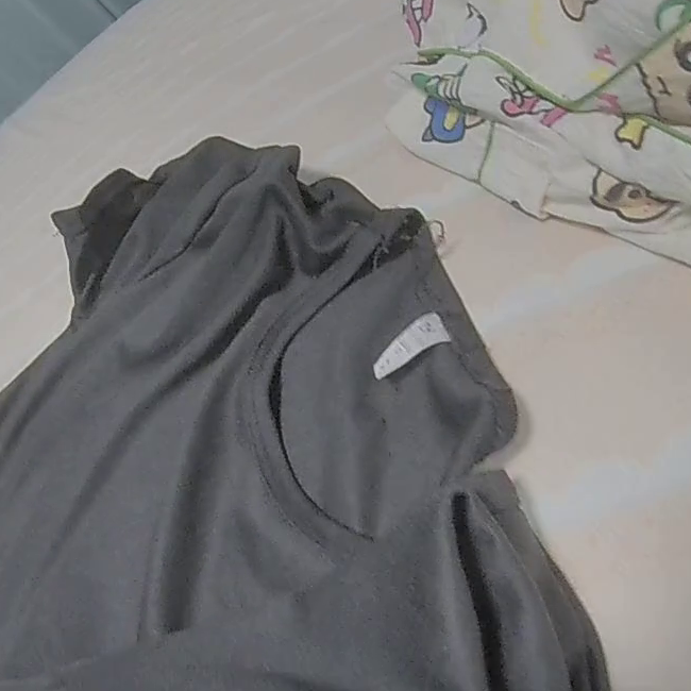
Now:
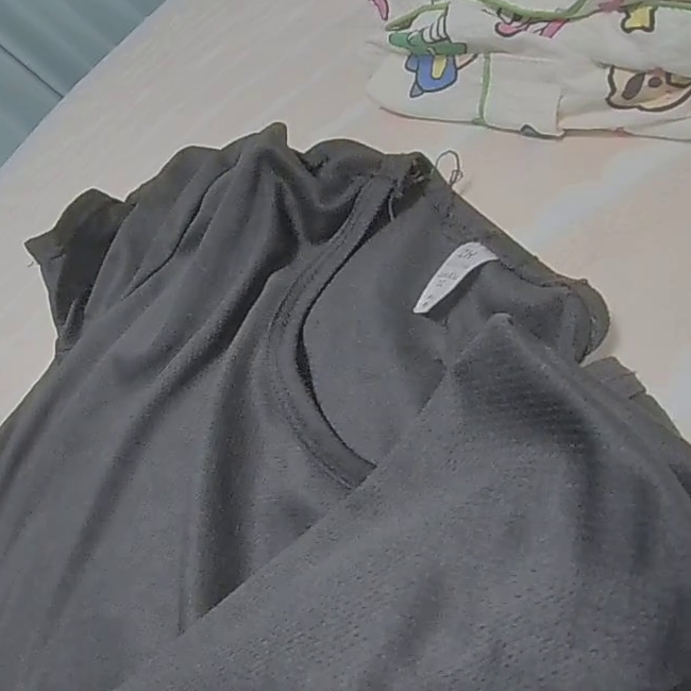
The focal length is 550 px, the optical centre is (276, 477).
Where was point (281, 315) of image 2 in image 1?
[265, 342]
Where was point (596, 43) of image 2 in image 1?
[590, 143]
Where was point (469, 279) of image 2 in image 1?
[422, 355]
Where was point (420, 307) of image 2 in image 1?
[378, 369]
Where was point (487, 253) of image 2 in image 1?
[444, 332]
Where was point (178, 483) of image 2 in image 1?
[158, 477]
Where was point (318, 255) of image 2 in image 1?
[307, 290]
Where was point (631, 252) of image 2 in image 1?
[568, 358]
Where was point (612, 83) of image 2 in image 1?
[596, 185]
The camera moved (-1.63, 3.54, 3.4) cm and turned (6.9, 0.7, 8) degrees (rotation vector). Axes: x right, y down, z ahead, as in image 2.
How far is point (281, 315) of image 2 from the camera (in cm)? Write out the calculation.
Same point in image 1: (265, 342)
Lens distortion: small
Corrected for the turn = (265, 342) rotated by (-6.9, -0.7, -8) degrees = (245, 413)
Parallax in y = 413 − 315 = 98 px
Pixels from centre = 413 − 477 = -64 px
Depth = (focal length × move down − pixels from centre × move ahead) / parallax = (550 × 3.54 − (-64) × 3.4) / 98 = (1947 − (-217.6)) / 98 = 2164.6 / 98 = 22.1 cm
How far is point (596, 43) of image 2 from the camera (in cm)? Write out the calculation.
Same point in image 1: (590, 143)
Lens distortion: too large to triangulate
Estimated depth ≈ 13.8 cm
